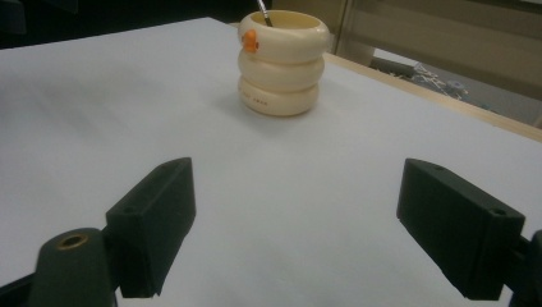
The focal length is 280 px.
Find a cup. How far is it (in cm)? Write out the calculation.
Position in the image: (279, 60)
Opposite edges: (238, 63), (324, 63)
Apparent span = 324 - 238 = 86 px
True span ≈ 9.5 cm
Depth = focal length * true span / apparent span = 280 * 9.5 / 86 = 30.9 cm
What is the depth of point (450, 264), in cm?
7.6
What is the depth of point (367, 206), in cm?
23.4
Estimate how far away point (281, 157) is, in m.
0.28
